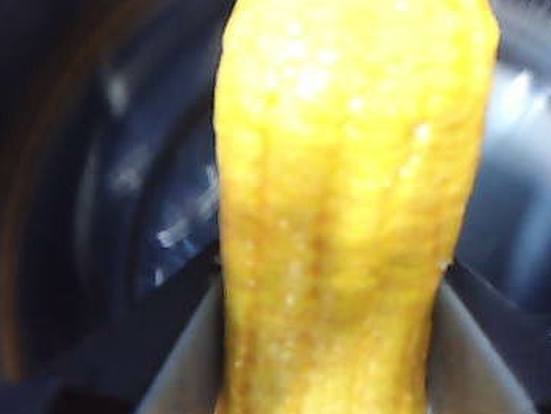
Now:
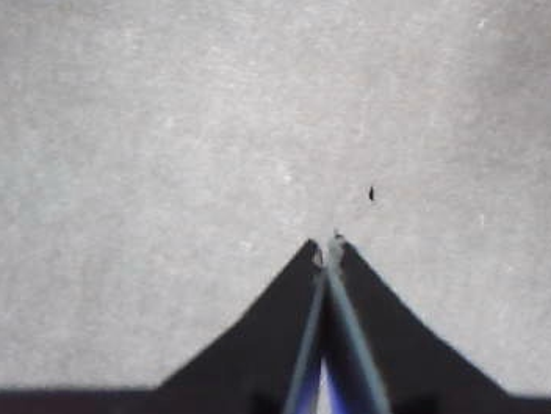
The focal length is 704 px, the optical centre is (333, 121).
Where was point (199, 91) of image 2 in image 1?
out of view
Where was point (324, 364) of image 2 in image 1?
on the gripper
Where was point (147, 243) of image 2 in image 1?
out of view
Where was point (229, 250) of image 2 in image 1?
out of view
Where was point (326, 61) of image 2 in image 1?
out of view
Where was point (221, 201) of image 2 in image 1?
out of view
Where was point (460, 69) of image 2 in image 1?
out of view
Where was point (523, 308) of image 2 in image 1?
out of view
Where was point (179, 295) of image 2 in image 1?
out of view
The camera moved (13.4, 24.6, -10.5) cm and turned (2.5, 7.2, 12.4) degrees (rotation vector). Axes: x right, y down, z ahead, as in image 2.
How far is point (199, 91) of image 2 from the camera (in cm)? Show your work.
In image 1: out of view, so can't triangulate
Depth ~ 30.4 cm
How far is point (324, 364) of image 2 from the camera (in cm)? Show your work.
In image 1: it moves with the camera, so can't triangulate
Depth ~ 11.8 cm
